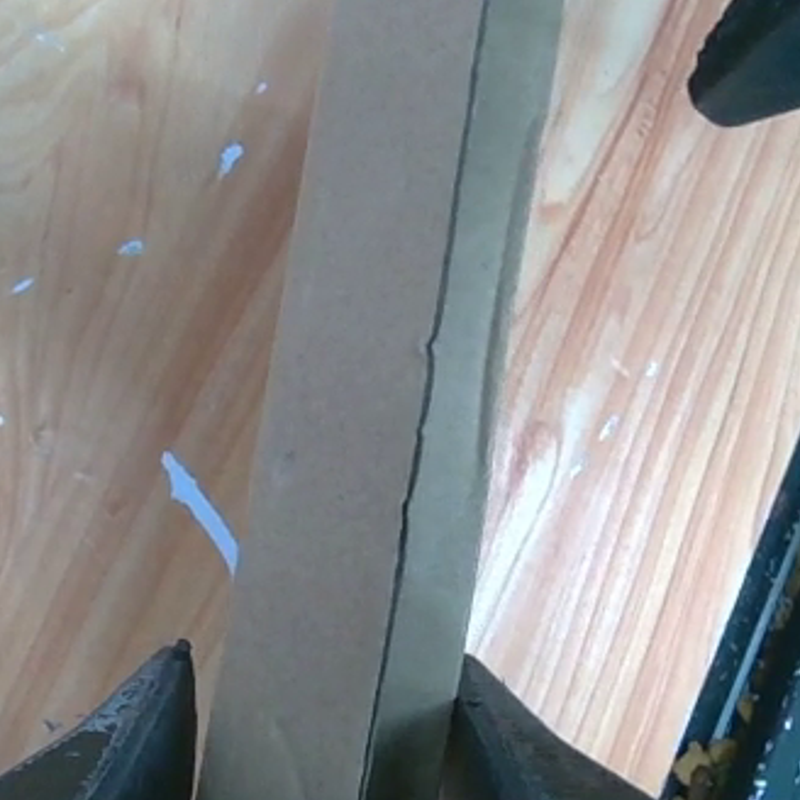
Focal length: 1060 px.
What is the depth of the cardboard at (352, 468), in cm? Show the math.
True span ≈ 2.5 cm
Edges: (260, 452), (483, 491)
Span in pixels = √((483 − 260)² + (491 − 452)²) = 226 px
Depth = focal length × true span / span in pixels = 1060 × 2.5 / 226 = 11.7 cm
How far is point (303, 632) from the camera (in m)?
0.116
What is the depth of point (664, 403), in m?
0.225
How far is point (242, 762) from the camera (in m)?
0.115
